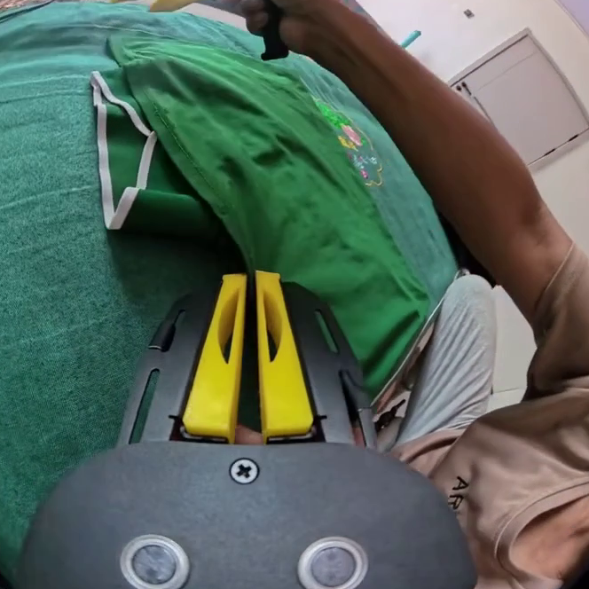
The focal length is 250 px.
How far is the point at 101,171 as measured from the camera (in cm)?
14.6

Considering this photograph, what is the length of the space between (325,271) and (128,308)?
0.194 m

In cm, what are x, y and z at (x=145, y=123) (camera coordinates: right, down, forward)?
(-13.4, -16.1, 17.1)

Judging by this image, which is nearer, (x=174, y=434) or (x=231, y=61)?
(x=174, y=434)

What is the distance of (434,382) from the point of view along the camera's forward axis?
0.547m

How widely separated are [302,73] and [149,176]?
1.818 ft

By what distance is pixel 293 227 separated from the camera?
9.87 inches

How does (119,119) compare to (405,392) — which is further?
(405,392)

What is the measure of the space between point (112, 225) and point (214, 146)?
0.128 metres

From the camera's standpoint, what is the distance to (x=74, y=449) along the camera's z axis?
9.6 cm

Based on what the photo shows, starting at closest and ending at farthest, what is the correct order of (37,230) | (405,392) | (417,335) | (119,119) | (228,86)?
1. (37,230)
2. (119,119)
3. (228,86)
4. (417,335)
5. (405,392)

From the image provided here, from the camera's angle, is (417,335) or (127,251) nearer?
(127,251)

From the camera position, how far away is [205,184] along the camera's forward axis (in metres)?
0.186

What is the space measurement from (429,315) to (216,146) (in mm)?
480

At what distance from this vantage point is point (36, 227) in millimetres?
109

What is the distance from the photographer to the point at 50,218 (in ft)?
0.381

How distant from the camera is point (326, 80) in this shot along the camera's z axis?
1.815 feet

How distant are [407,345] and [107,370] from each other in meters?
0.368

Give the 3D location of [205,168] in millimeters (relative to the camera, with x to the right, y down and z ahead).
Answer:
(-76, -111, 193)

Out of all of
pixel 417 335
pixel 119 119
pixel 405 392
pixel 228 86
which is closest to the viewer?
pixel 119 119

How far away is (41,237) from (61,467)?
0.157m

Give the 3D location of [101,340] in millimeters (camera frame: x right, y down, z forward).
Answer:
(-123, 32, 128)

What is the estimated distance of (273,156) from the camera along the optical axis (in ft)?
0.850
